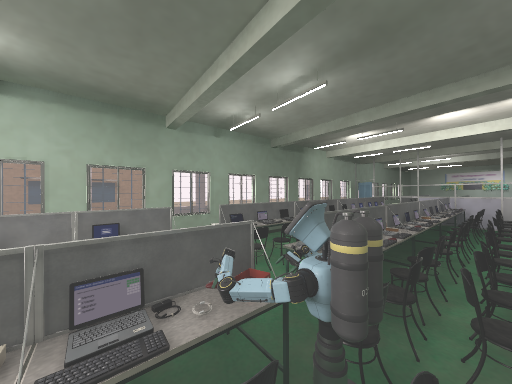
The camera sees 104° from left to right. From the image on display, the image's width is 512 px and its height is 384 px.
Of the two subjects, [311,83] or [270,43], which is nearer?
[270,43]

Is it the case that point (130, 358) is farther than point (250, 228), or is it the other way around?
point (250, 228)

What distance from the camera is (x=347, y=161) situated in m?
10.748

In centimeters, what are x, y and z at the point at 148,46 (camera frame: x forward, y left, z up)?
(262.1, 141.5, 191.5)

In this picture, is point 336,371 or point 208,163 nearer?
point 336,371

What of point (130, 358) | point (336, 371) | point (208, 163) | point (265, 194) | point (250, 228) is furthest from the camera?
point (265, 194)

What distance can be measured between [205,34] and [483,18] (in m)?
3.170

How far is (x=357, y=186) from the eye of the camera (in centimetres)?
1145.7

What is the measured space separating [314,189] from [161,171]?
20.791 feet

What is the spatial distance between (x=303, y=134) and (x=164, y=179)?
163.61 inches

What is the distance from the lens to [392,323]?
7.275 ft

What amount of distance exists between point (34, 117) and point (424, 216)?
907.0cm

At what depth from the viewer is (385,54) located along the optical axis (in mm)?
2805

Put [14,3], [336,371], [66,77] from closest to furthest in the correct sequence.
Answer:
[336,371] → [14,3] → [66,77]

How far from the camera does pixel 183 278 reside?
138.4cm

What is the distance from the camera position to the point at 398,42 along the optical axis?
258.1cm

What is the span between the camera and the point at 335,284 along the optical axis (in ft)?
2.672

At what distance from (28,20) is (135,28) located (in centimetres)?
112.6

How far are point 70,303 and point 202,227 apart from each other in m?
0.768

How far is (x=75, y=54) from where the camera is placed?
2763 millimetres

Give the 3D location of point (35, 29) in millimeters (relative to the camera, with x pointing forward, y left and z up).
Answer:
(2339, 2589, 1908)

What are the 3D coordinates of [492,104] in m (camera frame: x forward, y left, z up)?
(4.449, -5.283, 1.955)

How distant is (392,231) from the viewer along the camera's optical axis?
3.540m
